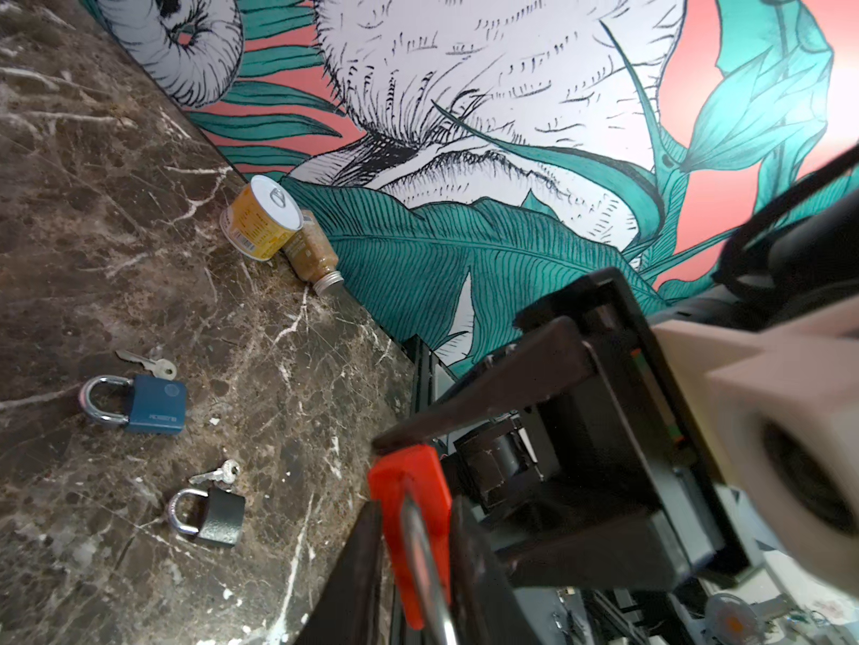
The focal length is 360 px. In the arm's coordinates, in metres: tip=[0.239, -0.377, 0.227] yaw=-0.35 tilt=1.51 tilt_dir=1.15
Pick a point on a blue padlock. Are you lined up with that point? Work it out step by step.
Blue padlock: at (155, 405)
Where the gripper would land, going straight down: below the picture
Error right in the picture: about -0.053 m
Error up in the picture: about 0.133 m
Picture right, in the arm's axes = (cos(yaw), sin(yaw)) = (cos(-0.35), sin(-0.35)) = (0.939, -0.343)
Picture up, in the arm's axes = (-sin(yaw), cos(yaw)) = (0.343, 0.939)
Move = error right * picture right + error up * picture up = -0.053 * (0.939, -0.343) + 0.133 * (0.343, 0.939) = (-0.004, 0.143) m
Target = tip + move = (0.239, -0.377) + (-0.004, 0.143) = (0.235, -0.234) m
Length of the move = sqrt((-0.004)^2 + 0.143^2) = 0.143 m
Lined up (within 0.02 m)? 0.143 >= 0.02, so no
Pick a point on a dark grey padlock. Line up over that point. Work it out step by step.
Dark grey padlock: at (218, 519)
Where the gripper would land, going straight down: below the picture
Error right in the picture: about 0.023 m
Error up in the picture: about 0.091 m
Picture right, in the arm's axes = (cos(yaw), sin(yaw)) = (cos(-0.35), sin(-0.35)) = (0.939, -0.343)
Picture up, in the arm's axes = (-sin(yaw), cos(yaw)) = (0.343, 0.939)
Move = error right * picture right + error up * picture up = 0.023 * (0.939, -0.343) + 0.091 * (0.343, 0.939) = (0.053, 0.078) m
Target = tip + move = (0.239, -0.377) + (0.053, 0.078) = (0.292, -0.299) m
Length of the move = sqrt(0.053^2 + 0.078^2) = 0.094 m
Lined up before moving (within 0.02 m)? 0.094 >= 0.02, so no
